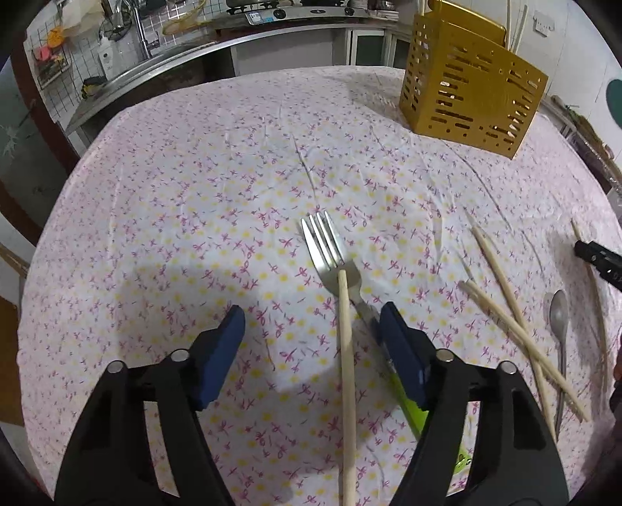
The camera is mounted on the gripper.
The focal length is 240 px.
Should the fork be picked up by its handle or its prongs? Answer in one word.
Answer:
Handle
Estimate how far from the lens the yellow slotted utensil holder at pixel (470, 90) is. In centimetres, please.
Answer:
15.9 centimetres
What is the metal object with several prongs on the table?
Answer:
It is a fork.
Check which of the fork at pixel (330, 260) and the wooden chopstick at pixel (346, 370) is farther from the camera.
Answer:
the fork
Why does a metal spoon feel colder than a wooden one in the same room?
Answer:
Metal conducts heat away from your hand faster than wood does.
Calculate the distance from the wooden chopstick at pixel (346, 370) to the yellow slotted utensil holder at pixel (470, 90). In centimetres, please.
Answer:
26.3 centimetres
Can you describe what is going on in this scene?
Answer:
Black gripper jaws reach in over a round table covered with a flowery cloth in a kitchen. Several eating utensils are spread over the cloth, and a slotted holder stands near the far edge. Behind the table are a counter, a sink and a stove.
